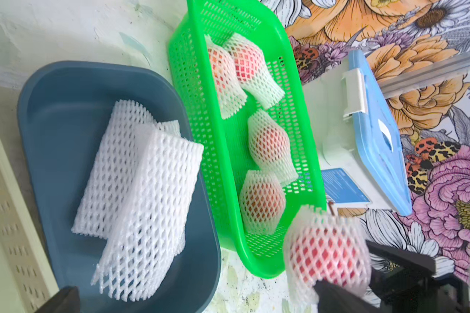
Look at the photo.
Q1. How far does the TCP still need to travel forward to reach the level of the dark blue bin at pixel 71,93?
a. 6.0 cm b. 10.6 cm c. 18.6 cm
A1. c.

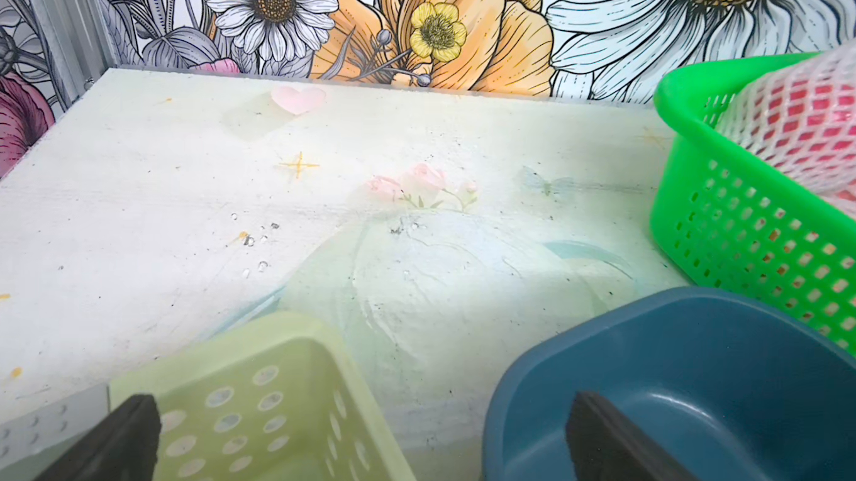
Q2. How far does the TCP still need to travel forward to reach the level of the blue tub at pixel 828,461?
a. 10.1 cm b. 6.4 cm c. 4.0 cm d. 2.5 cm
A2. c.

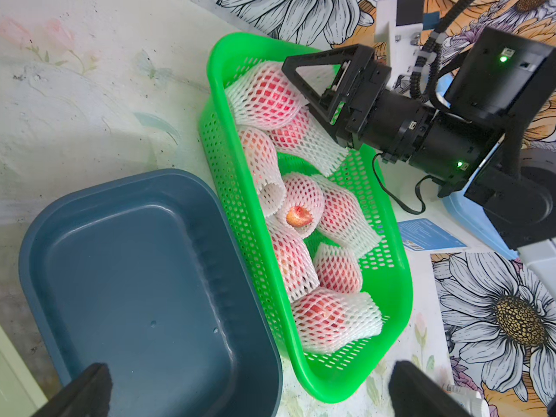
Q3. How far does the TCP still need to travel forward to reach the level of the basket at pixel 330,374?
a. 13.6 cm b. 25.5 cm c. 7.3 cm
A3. a.

